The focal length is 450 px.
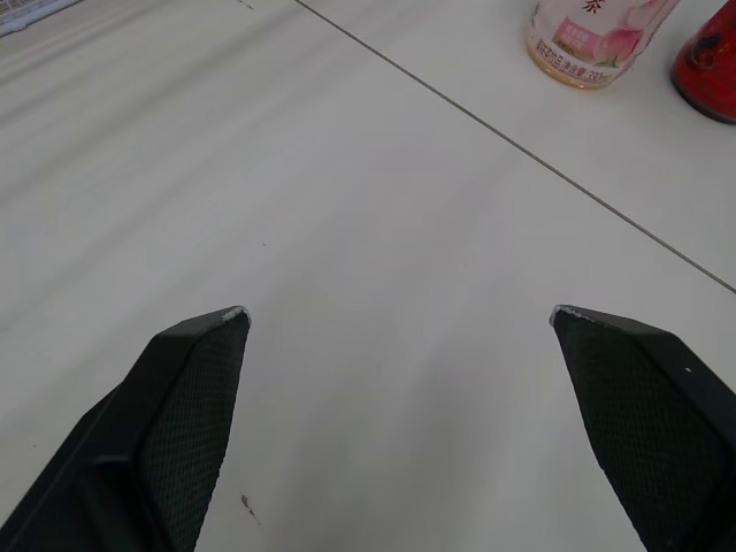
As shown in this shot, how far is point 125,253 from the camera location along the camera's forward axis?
0.17 meters

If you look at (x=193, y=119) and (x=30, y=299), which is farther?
(x=193, y=119)

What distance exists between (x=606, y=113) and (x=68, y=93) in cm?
27.3

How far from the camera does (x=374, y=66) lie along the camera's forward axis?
23.8cm

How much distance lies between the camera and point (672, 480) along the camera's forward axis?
6.4cm

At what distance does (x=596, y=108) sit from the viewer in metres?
0.25

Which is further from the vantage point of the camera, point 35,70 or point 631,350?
point 35,70

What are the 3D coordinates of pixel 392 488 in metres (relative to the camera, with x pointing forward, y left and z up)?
(0.138, -0.007, -0.065)

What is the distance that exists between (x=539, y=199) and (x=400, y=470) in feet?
0.46

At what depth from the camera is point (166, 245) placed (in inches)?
6.75

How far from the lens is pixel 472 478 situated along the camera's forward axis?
139 millimetres

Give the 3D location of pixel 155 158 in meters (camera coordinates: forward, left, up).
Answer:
(0.190, 0.091, 0.050)

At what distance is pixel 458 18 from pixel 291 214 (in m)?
0.17

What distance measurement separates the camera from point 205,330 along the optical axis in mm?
78

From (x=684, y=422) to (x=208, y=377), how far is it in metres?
0.07

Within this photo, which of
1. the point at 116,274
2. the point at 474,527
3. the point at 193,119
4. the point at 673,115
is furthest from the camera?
the point at 673,115

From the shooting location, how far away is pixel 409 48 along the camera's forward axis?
0.25 m

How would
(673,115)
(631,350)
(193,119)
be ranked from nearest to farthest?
(631,350)
(193,119)
(673,115)

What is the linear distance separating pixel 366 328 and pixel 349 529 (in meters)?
0.07

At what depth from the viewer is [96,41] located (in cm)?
22.0

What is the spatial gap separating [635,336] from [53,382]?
166mm

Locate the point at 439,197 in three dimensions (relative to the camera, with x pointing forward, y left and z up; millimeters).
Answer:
(202, -31, 35)

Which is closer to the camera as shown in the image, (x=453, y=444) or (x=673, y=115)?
(x=453, y=444)
